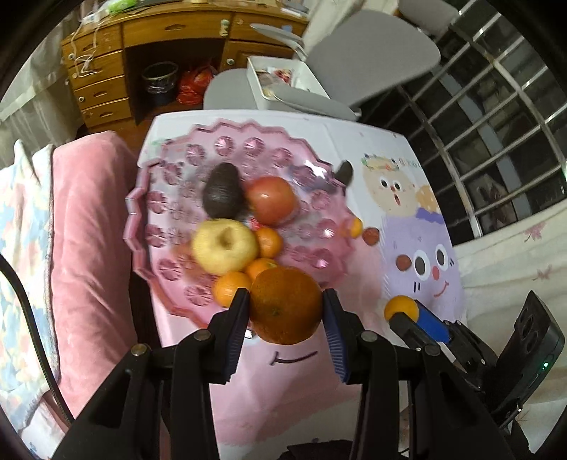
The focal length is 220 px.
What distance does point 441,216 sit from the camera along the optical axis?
1.600ft

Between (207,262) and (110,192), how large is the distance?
0.41m

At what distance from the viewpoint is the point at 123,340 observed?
0.36 m

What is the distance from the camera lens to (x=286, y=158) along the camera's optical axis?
0.31 m

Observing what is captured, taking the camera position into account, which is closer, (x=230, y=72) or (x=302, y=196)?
(x=302, y=196)

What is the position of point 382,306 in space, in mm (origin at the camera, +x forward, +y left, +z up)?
(339, -173, -115)

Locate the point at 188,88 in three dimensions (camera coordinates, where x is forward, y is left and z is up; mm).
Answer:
(1026, 584, 943)

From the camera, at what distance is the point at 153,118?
1.02 m

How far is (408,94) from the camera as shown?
1.940ft

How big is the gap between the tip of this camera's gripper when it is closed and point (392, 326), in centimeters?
10.6

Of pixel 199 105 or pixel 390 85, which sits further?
pixel 199 105

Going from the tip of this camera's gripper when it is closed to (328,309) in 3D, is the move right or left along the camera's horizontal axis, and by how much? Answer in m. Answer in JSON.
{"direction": "right", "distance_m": 0.023}

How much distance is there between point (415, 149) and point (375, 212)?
1.595 ft

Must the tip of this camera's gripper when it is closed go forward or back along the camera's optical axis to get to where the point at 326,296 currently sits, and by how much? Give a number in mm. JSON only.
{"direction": "back", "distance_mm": 20}

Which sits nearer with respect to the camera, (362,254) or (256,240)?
(256,240)

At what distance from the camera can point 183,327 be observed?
24.1 cm

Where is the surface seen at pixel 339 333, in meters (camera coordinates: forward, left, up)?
(0.084, -0.024, -0.039)

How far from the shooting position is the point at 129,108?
32.15 inches

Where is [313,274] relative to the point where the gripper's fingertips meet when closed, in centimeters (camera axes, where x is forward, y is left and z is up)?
(13.6, -3.9, -0.8)

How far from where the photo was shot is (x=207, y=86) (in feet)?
3.36

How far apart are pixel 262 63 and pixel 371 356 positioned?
0.97 meters

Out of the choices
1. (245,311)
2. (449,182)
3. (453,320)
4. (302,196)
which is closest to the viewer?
(245,311)

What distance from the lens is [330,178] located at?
29.6 cm

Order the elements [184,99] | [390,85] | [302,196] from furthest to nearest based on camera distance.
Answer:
[184,99] → [390,85] → [302,196]

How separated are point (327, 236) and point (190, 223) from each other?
0.602 feet

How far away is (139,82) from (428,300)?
1.64 metres

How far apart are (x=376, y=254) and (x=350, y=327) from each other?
31.4 centimetres
